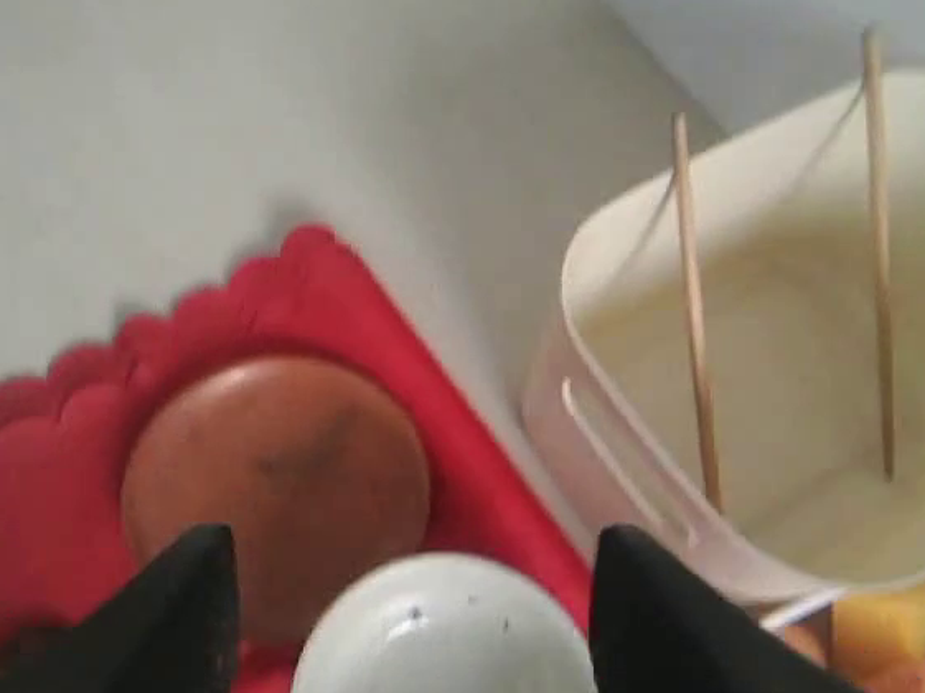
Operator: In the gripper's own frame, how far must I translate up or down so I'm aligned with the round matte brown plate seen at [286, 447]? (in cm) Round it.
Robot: Move 12 centimetres down.
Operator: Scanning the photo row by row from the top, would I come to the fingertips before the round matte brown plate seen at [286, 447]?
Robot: No.
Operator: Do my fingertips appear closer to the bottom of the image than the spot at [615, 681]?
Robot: No.
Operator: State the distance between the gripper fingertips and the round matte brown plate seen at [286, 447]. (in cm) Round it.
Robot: Around 31 centimetres, I'd say.
